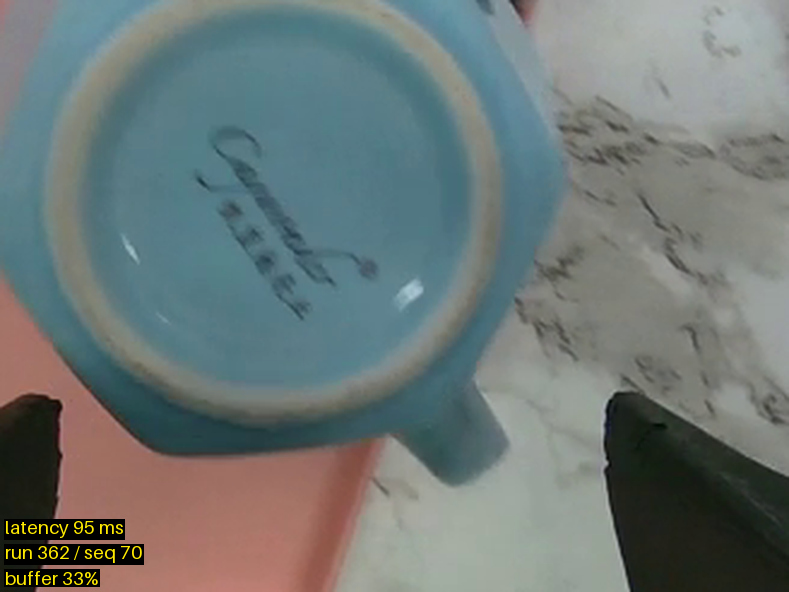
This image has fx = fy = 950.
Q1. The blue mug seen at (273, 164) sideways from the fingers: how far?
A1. 0.4 cm left, approximately.

